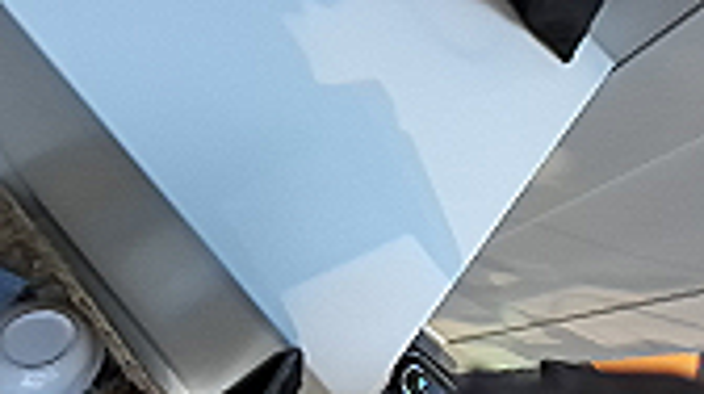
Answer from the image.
Question: Depth estimate for the spot at (588,324), please.
Answer: 60.2 cm

Question: Looking at this photo, is the spot at (538,190) or the spot at (563,316) farther from where the picture was taken?
Answer: the spot at (563,316)

Question: Would you say the spot at (630,345) sits under 86 cm away from the camera? True or false?
Answer: true

Question: Length of the straight line joining the spot at (630,345) and the spot at (563,316)?
Answer: 10.6 cm

Question: Tell me how far it is between the spot at (538,190) and the spot at (588,324).
Answer: 27.9 cm

